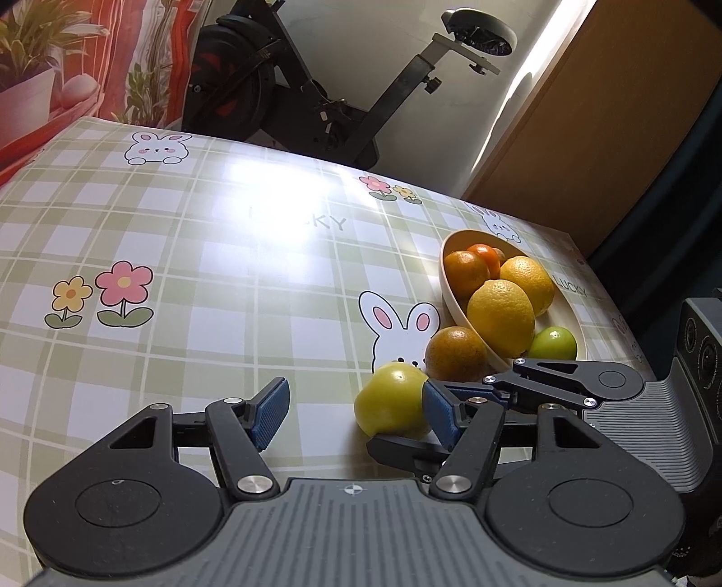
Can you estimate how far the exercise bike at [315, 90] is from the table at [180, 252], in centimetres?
roughly 63.9 cm

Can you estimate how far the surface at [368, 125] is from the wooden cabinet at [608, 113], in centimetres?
roughly 64.6 cm

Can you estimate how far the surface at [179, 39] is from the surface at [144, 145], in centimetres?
roughly 69.3 cm

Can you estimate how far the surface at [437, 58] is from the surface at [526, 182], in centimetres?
roughly 43.7 cm

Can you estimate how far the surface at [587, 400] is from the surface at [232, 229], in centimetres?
roughly 26.0 cm

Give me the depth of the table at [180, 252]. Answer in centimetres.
roughly 21.1 cm

